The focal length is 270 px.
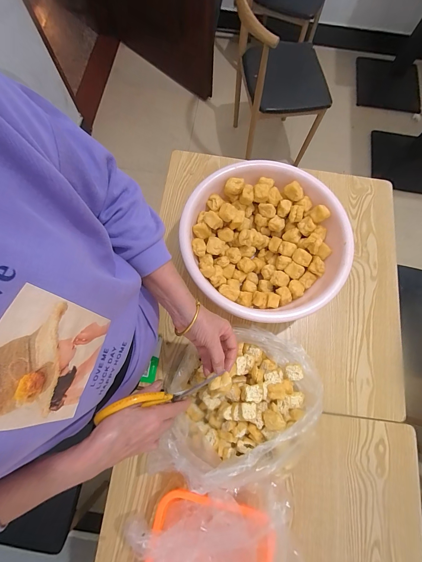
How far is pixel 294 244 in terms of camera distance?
58.4 cm

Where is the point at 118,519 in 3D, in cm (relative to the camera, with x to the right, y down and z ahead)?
(-17.0, 43.8, 49.7)

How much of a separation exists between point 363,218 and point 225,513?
70.0cm

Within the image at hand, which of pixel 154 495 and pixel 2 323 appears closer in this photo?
pixel 2 323

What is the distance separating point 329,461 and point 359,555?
156 millimetres

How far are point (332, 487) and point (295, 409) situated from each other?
0.580 feet

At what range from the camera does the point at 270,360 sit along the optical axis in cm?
55.1

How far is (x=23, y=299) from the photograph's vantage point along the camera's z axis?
0.206 meters

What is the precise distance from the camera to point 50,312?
8.82 inches

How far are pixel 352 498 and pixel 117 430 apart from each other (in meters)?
0.486

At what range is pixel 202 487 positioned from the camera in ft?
1.280

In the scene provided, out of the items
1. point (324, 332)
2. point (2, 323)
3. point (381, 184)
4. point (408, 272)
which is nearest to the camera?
point (2, 323)

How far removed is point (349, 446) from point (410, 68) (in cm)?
231.8

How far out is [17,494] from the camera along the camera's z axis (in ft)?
0.970

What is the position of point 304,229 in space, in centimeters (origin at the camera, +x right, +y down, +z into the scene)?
(20.2, -11.2, 58.1)

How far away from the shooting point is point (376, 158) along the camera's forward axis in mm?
1757

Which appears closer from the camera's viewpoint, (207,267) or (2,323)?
(2,323)

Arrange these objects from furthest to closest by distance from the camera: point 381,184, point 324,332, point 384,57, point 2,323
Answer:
point 384,57 > point 381,184 > point 324,332 > point 2,323

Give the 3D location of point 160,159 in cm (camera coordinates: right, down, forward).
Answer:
(-28.7, -69.2, 154.0)

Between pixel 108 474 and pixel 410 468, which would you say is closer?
pixel 410 468

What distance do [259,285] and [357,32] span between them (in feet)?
7.272

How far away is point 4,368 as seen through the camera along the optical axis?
204 mm

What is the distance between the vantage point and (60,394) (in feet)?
0.872
